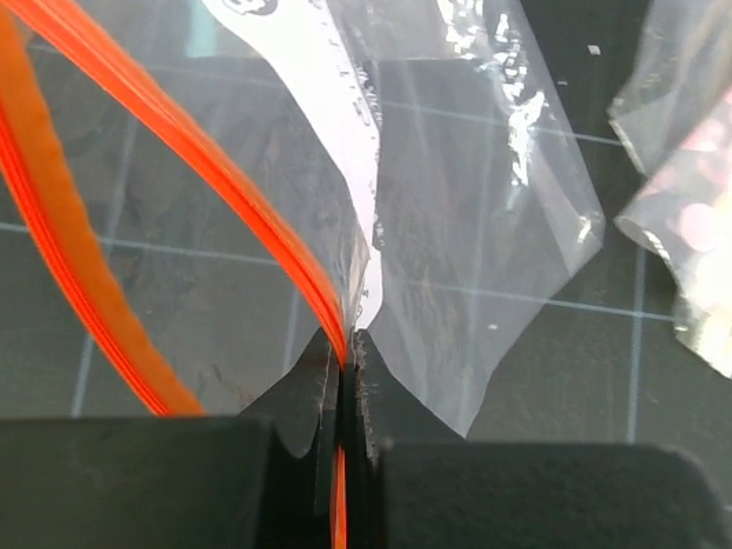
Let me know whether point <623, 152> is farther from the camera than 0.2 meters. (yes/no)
Yes

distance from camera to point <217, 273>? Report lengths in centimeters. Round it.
Approximately 30 centimeters.

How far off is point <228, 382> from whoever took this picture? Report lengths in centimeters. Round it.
About 30 centimeters.

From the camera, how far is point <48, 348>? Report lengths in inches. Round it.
The camera is 11 inches from point <48, 348>.

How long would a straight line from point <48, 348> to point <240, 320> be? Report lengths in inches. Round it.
I'd say 4 inches.

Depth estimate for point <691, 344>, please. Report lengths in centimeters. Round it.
Roughly 33 centimeters from the viewpoint.

